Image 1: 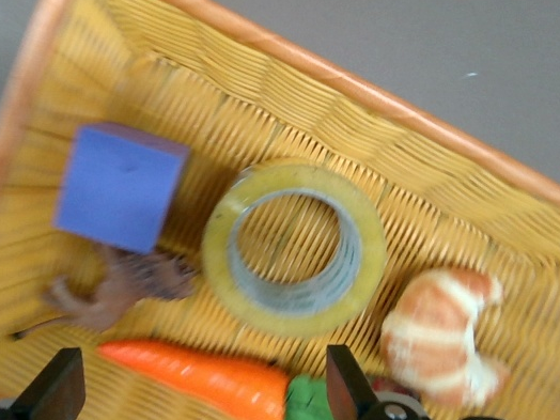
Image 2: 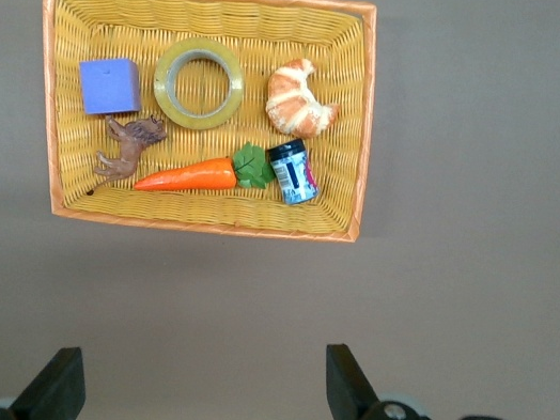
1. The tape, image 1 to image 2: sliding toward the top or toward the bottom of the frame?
Toward the top.
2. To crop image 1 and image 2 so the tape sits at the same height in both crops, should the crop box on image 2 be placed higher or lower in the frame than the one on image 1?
Higher.
